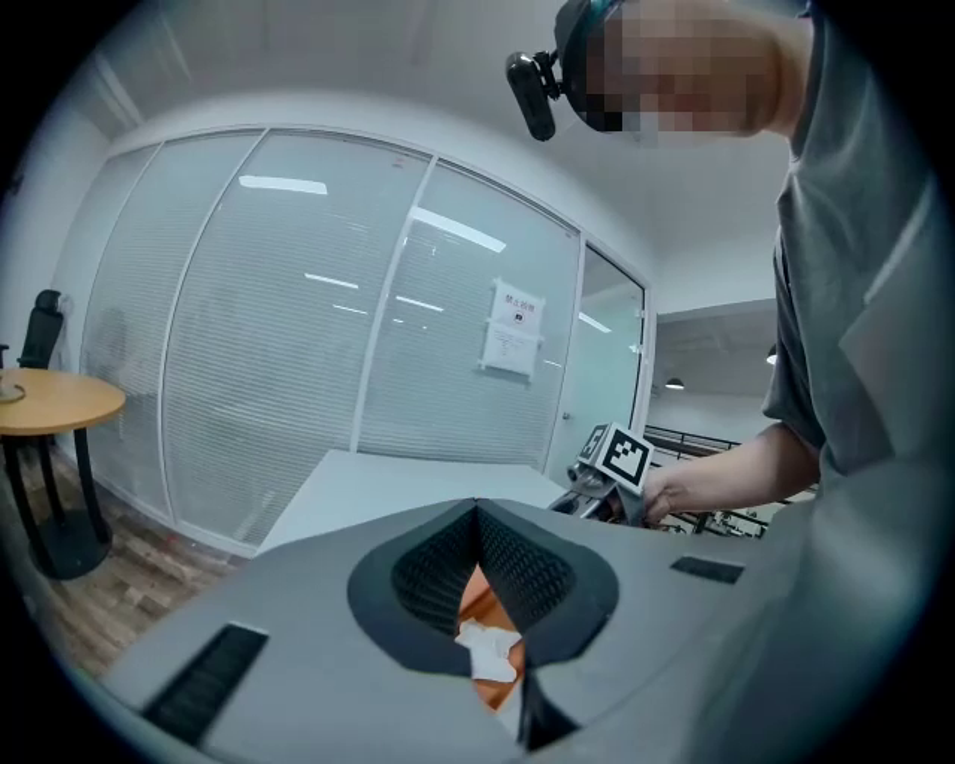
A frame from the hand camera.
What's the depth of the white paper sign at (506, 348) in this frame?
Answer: Approximately 118.2cm.
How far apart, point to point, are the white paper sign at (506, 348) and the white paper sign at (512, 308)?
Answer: The distance is about 22.6cm.
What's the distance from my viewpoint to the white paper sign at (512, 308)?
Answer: 118.3cm.
